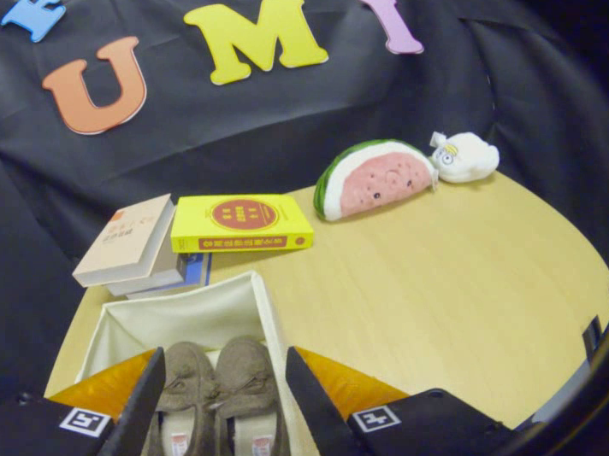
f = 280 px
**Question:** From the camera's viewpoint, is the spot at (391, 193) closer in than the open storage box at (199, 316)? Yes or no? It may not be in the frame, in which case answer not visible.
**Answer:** No

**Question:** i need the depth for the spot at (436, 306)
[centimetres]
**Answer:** 35.6 cm

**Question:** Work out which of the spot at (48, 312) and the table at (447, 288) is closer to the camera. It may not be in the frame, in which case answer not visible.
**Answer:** The table at (447, 288)

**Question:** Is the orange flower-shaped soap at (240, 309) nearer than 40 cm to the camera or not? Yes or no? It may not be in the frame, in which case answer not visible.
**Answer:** not visible

